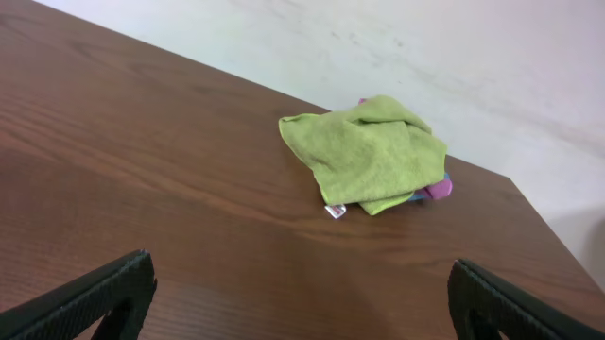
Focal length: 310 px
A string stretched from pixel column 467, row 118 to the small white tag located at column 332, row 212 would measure forty-four centimetres.
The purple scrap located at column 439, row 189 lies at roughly forty-eight centimetres from the camera.
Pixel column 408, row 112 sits forty-six centimetres from the camera.
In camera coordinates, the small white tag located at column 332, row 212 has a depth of thirty-nine centimetres.
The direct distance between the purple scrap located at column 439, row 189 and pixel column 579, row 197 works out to fifty-three centimetres.
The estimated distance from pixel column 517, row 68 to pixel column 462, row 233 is thirty-seven centimetres.
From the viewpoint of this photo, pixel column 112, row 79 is forty-four centimetres away.
